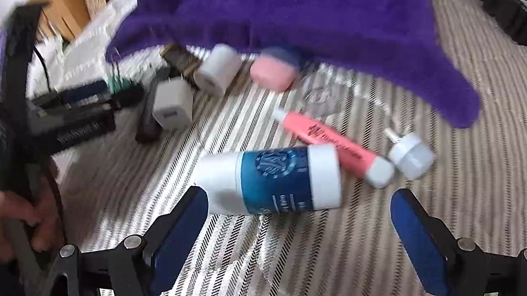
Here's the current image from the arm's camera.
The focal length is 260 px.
Which sits further from the lens, the pink tube at (362,162) or the balm bottle at (284,179)? Answer in a sentence.
=> Looking at the balm bottle at (284,179) and the pink tube at (362,162), the one further back is the pink tube.
will need to grip the round white cap at (323,156), how wide is it
Use centimetres. Answer in a sentence.
=> The true width of the round white cap at (323,156) is 1.6 centimeters.
length the round white cap at (323,156) please
Use centimetres. Answer in a sentence.
=> At its longest, the round white cap at (323,156) measures roughly 3.5 centimeters.
Could you work out the distance between the round white cap at (323,156) and the balm bottle at (284,179)? Use centimetres. Answer in a sentence.
=> In the real scene, the round white cap at (323,156) and the balm bottle at (284,179) are separated by 2.3 centimeters, point to point.
